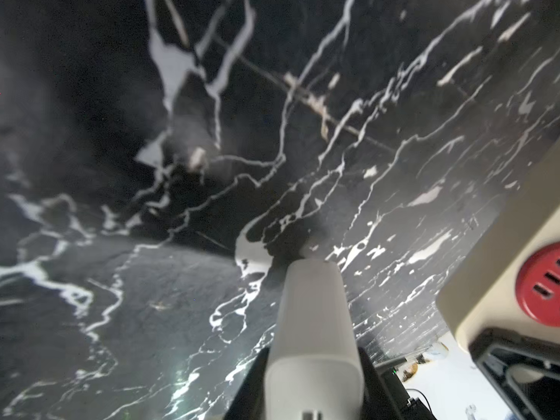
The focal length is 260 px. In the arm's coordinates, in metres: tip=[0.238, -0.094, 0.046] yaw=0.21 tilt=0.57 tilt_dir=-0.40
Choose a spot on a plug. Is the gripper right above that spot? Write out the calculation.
Plug: at (312, 349)
Spot straight below the gripper: (274, 274)
Offset right in the image: about -0.003 m
Offset up in the image: about 0.027 m (measured in the arm's xy plane; from this camera angle, the point appears below the landing spot)
Image right, in the arm's axes = (cos(yaw), sin(yaw)) = (cos(0.21), sin(0.21)) = (0.978, 0.208)
Image up, in the arm's axes = (-sin(yaw), cos(yaw)) = (-0.208, 0.978)
Move = offset right * image right + offset up * image up = -0.003 * (0.978, 0.208) + 0.027 * (-0.208, 0.978) = (-0.009, 0.026) m
Target = tip + move = (0.238, -0.094) + (-0.009, 0.026) = (0.229, -0.068) m
Length of the move = sqrt((-0.009)^2 + 0.026^2) = 0.028 m
Lined up (within 0.02 m)? 0.028 >= 0.02, so no
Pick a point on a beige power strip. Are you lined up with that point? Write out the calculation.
Beige power strip: at (511, 238)
Spot straight below the gripper: (274, 274)
Offset right in the image: about 0.094 m
Offset up in the image: about 0.018 m
Image right, in the arm's axes = (cos(yaw), sin(yaw)) = (cos(0.21), sin(0.21)) = (0.978, 0.208)
Image up, in the arm's axes = (-sin(yaw), cos(yaw)) = (-0.208, 0.978)
Move = offset right * image right + offset up * image up = 0.094 * (0.978, 0.208) + 0.018 * (-0.208, 0.978) = (0.088, 0.037) m
Target = tip + move = (0.238, -0.094) + (0.088, 0.037) = (0.326, -0.057) m
Length of the move = sqrt(0.088^2 + 0.037^2) = 0.095 m
Lined up (within 0.02 m)? 0.095 >= 0.02, so no
